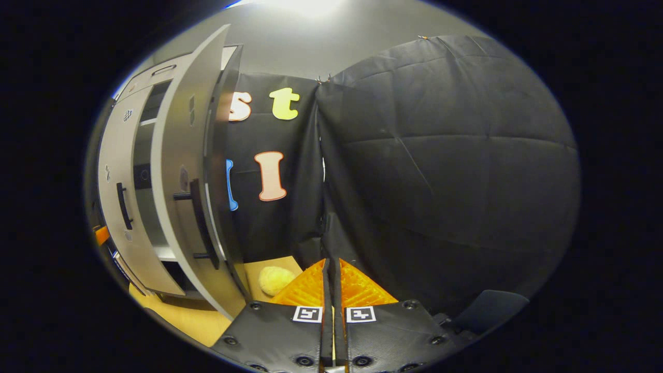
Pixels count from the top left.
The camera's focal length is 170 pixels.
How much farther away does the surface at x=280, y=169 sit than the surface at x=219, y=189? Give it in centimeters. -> 54.0cm.
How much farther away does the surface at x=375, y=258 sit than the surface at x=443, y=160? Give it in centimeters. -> 30.2cm.
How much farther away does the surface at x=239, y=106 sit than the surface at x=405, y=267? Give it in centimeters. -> 15.6cm.
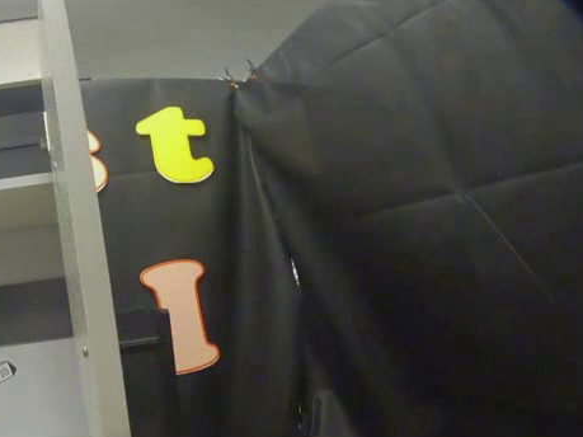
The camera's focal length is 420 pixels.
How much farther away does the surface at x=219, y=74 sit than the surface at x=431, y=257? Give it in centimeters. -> 60.4cm.
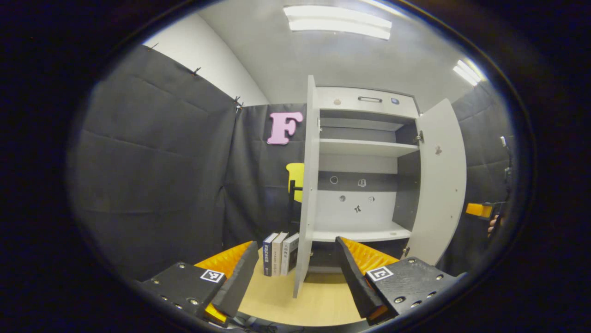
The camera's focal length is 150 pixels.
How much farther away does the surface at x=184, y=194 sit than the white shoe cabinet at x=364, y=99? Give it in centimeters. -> 24.7cm.
